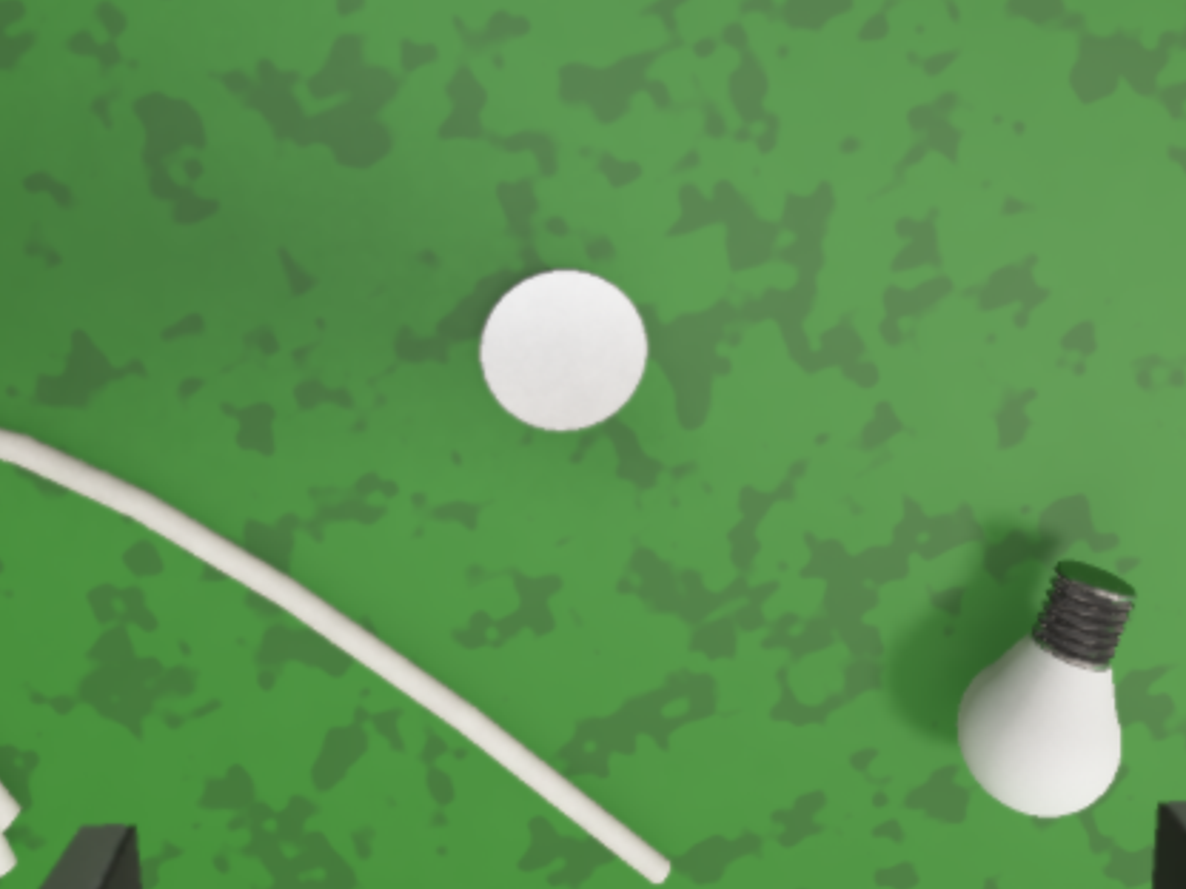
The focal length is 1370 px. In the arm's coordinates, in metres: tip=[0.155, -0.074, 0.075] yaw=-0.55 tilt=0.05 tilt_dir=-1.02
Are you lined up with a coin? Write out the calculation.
Coin: at (563, 349)
Where the gripper would land: (582, 564)
Offset right in the picture: about -0.003 m
Offset up in the picture: about 0.035 m
Picture right, in the arm's axes = (cos(yaw), sin(yaw)) = (cos(-0.55), sin(-0.55)) = (0.853, -0.523)
Picture up, in the arm's axes = (-sin(yaw), cos(yaw)) = (0.523, 0.853)
Move = offset right * picture right + offset up * picture up = -0.003 * (0.853, -0.523) + 0.035 * (0.523, 0.853) = (0.016, 0.031) m
Target = tip + move = (0.155, -0.074) + (0.016, 0.031) = (0.171, -0.043) m
Distance to move = sqrt(0.016^2 + 0.031^2) = 0.035 m
Lined up (within 0.02 m)? 0.035 >= 0.02, so no
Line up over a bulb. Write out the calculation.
Bulb: at (1053, 699)
Where the gripper would land: (582, 564)
Offset right in the picture: about 0.065 m
Offset up in the picture: about -0.015 m
Picture right, in the arm's axes = (cos(yaw), sin(yaw)) = (cos(-0.55), sin(-0.55)) = (0.853, -0.523)
Picture up, in the arm's axes = (-sin(yaw), cos(yaw)) = (0.523, 0.853)
Move = offset right * picture right + offset up * picture up = 0.065 * (0.853, -0.523) + (-0.015) * (0.523, 0.853) = (0.048, -0.047) m
Target = tip + move = (0.155, -0.074) + (0.048, -0.047) = (0.203, -0.121) m
Distance to move = sqrt(0.048^2 + (-0.047)^2) = 0.067 m
Lined up already (within 0.02 m)? 0.067 >= 0.02, so no
